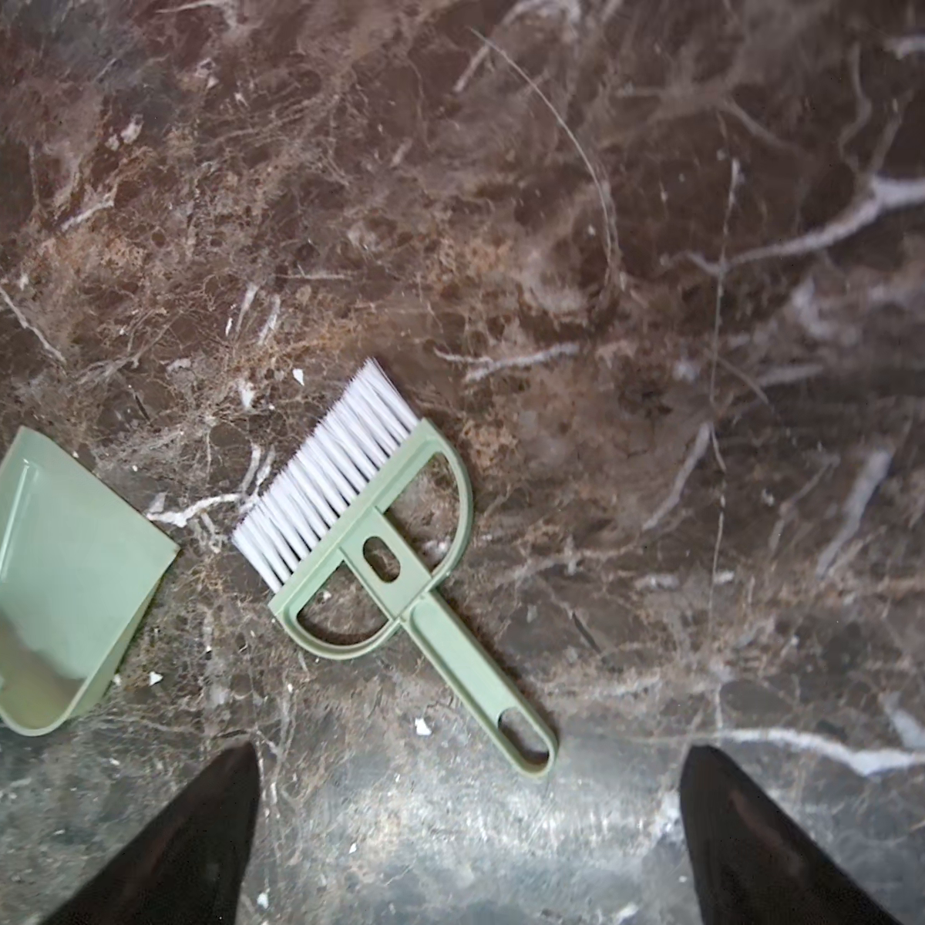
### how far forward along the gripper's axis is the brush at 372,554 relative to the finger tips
approx. 5.1 inches

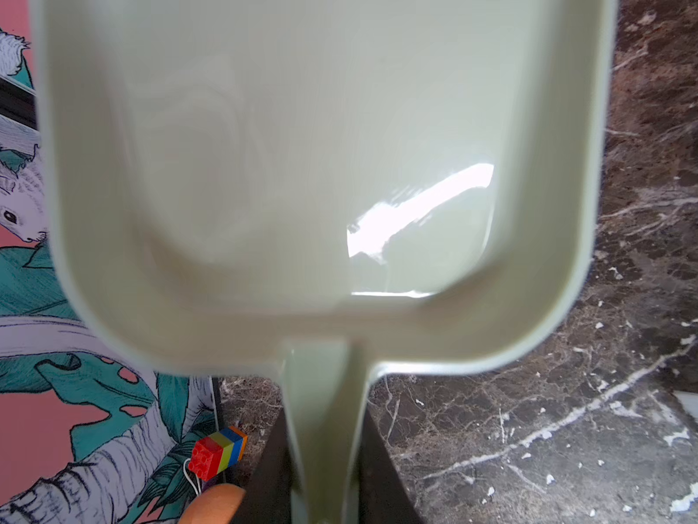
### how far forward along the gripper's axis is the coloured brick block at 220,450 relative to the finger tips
approx. 6.8 inches

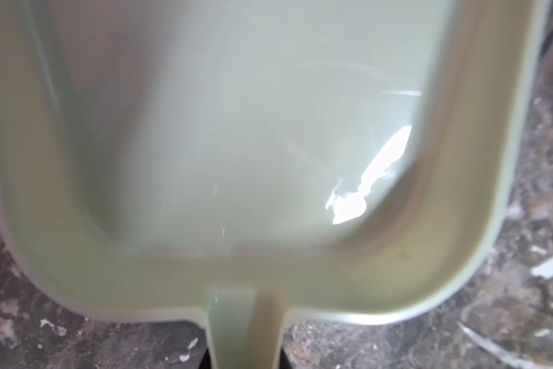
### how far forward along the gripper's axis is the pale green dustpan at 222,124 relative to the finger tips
approx. 1.0 inches

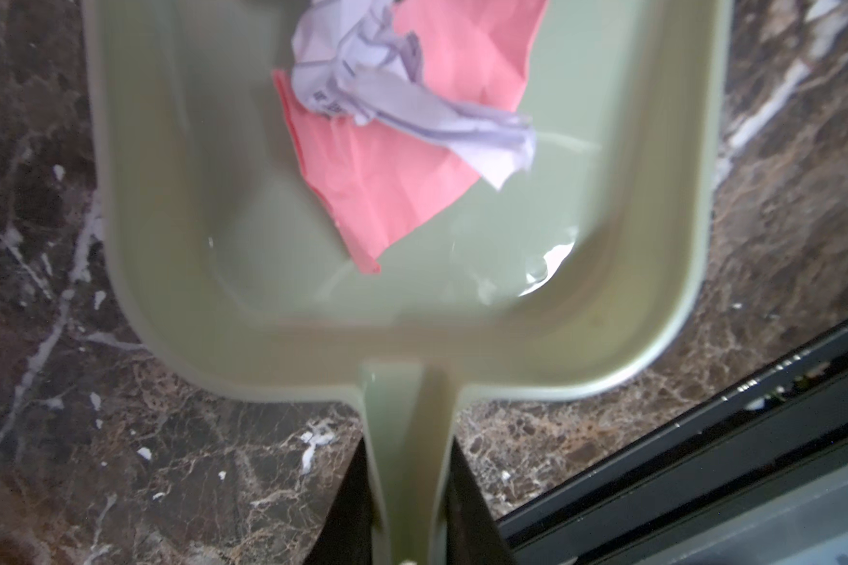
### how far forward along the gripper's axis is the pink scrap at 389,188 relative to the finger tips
approx. 0.6 inches

